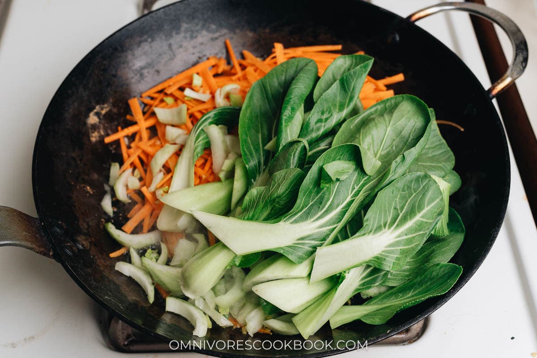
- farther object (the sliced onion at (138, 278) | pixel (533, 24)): pixel (533, 24)
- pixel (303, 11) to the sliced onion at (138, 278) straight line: 272 millimeters
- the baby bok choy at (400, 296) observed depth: 366 millimeters
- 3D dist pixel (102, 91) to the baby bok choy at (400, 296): 284 millimeters
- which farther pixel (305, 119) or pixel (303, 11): pixel (303, 11)
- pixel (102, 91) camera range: 466 millimeters
